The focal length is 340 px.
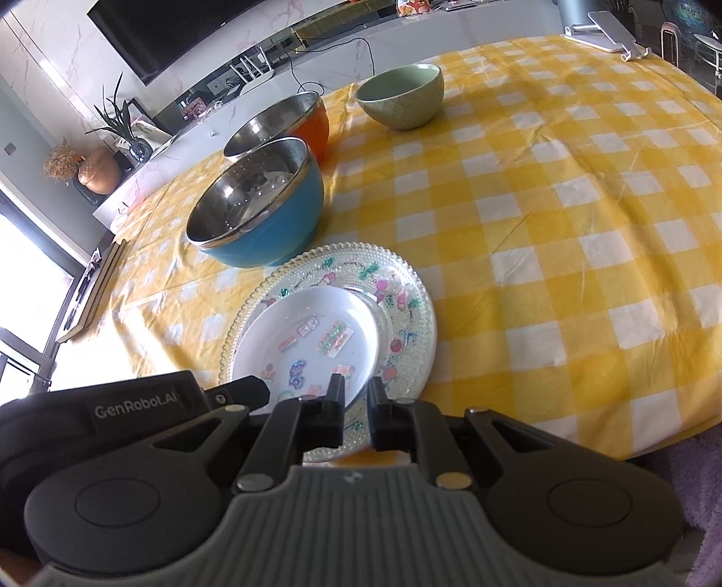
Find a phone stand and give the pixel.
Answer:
[607,29]

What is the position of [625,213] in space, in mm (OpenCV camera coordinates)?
(177, -60, 164)

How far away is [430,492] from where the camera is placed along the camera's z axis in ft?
0.172

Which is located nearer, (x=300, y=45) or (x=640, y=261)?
(x=640, y=261)

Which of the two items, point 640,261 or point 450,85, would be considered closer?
point 640,261

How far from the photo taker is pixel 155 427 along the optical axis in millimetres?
91

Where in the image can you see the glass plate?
[406, 307]

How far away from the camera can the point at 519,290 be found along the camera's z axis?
0.176m

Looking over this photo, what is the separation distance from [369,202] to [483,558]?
266 mm

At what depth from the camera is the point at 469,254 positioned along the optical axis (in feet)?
0.664

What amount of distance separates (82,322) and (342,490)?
0.582 m

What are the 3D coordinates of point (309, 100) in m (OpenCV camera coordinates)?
(-0.050, -0.224, 0.322)

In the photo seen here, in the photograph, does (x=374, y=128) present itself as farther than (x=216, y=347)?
Yes

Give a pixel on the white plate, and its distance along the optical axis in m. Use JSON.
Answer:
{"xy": [310, 338], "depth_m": 0.181}

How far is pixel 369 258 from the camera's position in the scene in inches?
8.53

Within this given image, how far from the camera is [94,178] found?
5.216ft

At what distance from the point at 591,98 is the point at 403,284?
0.963ft

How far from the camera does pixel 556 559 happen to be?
0.033 metres

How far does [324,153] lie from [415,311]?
24.3cm

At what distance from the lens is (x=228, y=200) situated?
0.280 m
